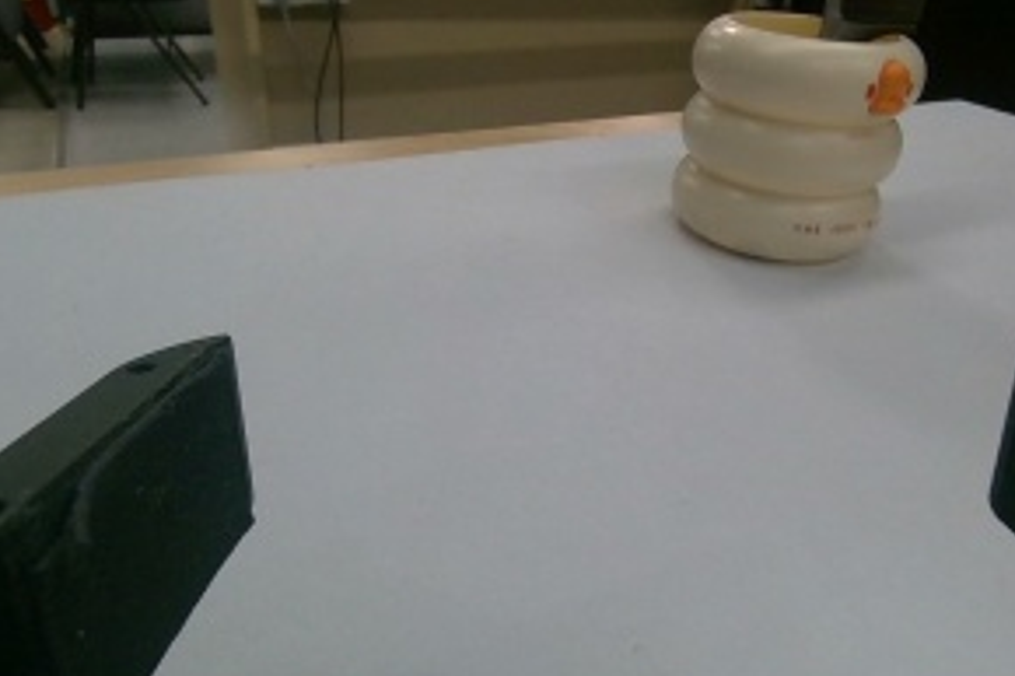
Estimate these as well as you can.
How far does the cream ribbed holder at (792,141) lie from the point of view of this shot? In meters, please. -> 0.33
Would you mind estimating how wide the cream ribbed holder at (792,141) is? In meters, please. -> 0.10
